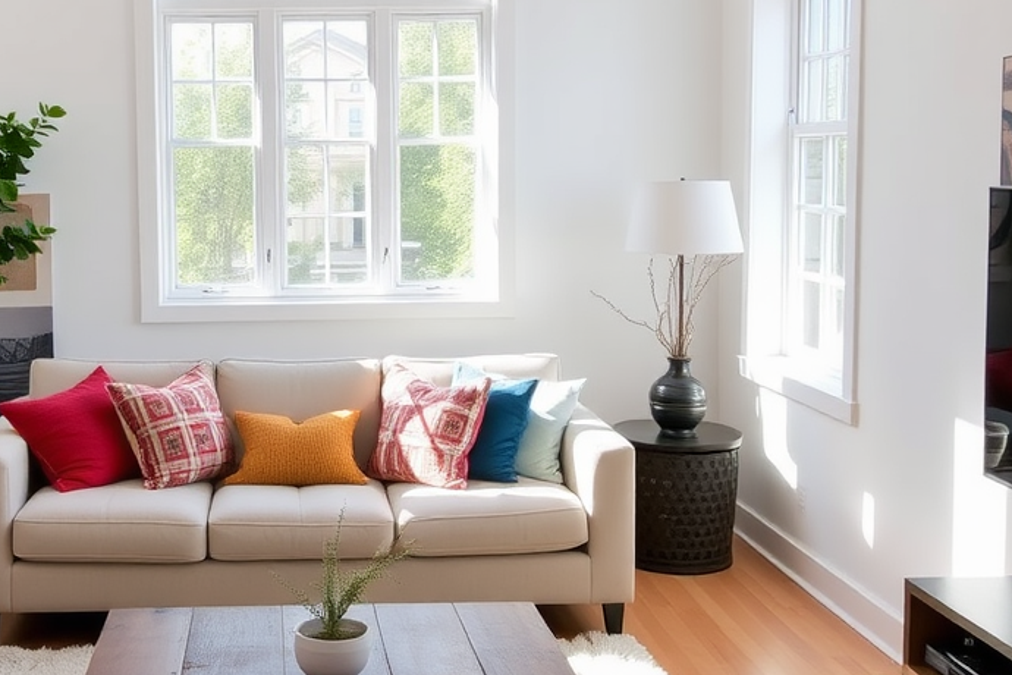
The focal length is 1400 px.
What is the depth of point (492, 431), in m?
4.617
